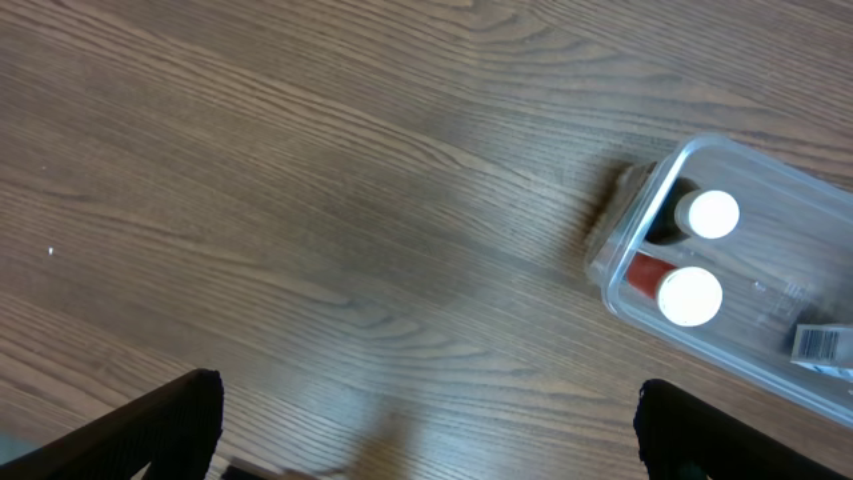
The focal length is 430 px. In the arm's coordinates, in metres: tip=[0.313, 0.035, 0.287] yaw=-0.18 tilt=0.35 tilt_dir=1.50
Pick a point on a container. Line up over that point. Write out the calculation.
Container: pixel (780, 262)
Where the gripper would land: (440, 245)
Error right in the picture ≈ 0.298 m
Error up in the picture ≈ -0.011 m
Picture right, in the arm's axes = (cos(yaw), sin(yaw)) = (cos(-0.18), sin(-0.18)) = (0.984, -0.179)
Picture up, in the arm's axes = (-sin(yaw), cos(yaw)) = (0.179, 0.984)
Move = error right × picture right + error up × picture up = 0.298 × (0.984, -0.179) + (-0.011) × (0.179, 0.984) = (0.291, -0.064) m
Target = tip + move = (0.313, 0.035) + (0.291, -0.064) = (0.604, -0.029) m
Length of the move = √(0.291² + (-0.064)²) = 0.298 m
Lined up already (within 0.02 m)? 0.298 ≥ 0.02, so no
